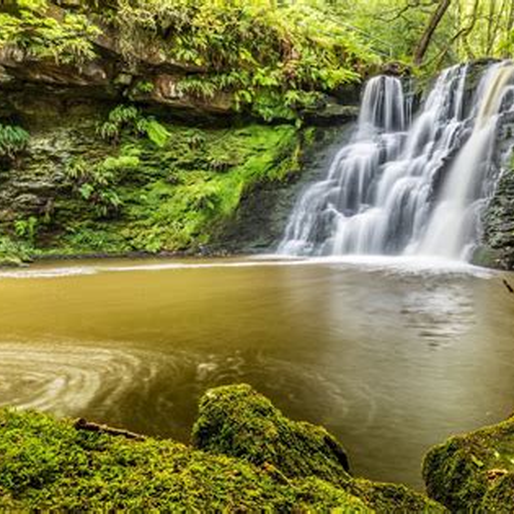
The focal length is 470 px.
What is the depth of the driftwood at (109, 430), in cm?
125.4
